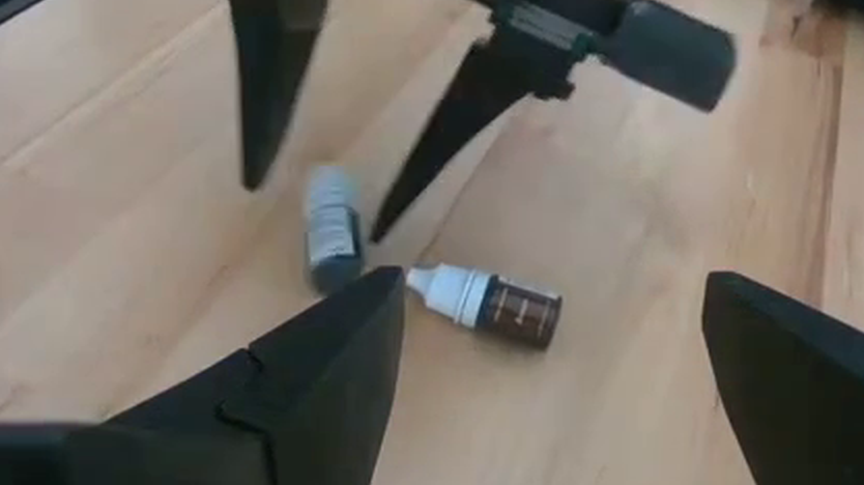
The Euclidean distance from the gripper fingertips to the white cap @ x=452, y=287 is 104 mm.
